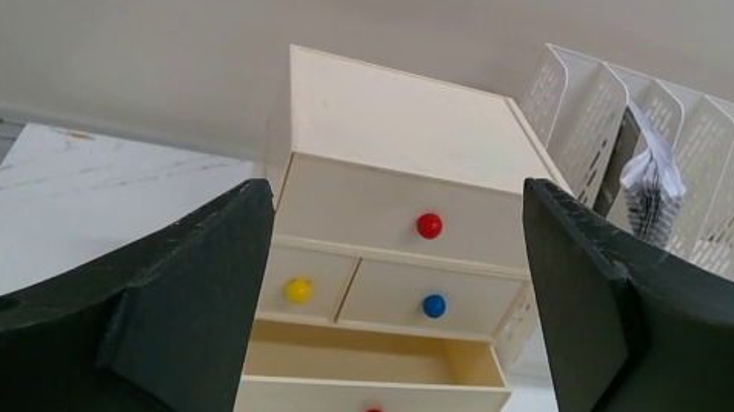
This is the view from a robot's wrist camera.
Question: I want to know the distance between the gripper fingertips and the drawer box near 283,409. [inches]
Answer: roughly 14.6 inches

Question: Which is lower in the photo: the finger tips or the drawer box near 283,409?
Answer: the drawer box near 283,409

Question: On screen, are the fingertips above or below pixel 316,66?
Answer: below

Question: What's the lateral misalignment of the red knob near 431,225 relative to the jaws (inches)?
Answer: 0.7 inches to the right

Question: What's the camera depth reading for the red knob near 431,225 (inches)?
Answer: roughly 17.4 inches

